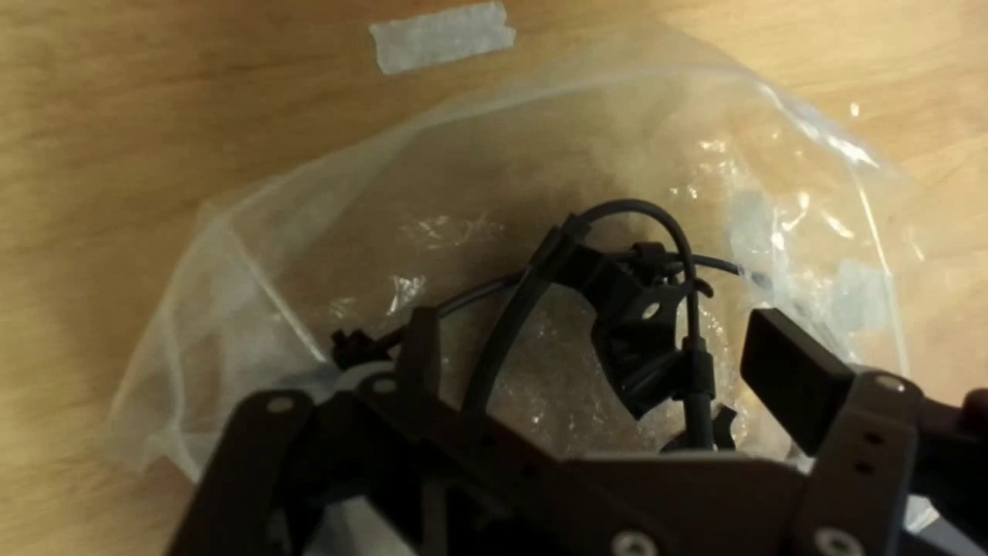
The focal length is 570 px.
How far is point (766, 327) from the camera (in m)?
0.149
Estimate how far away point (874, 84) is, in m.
0.250
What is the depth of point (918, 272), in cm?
29.1
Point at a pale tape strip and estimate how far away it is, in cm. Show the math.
Pixel: (443, 38)
Edge pixels: (375, 51), (507, 24)
Size in pixels = √((507 - 375)² + (51 - 24)²) = 135 px
Physical size ≈ 4.4 cm
Distance = focal length × physical size / size in pixels = 570 × 4.4 / 135 = 18.6 cm
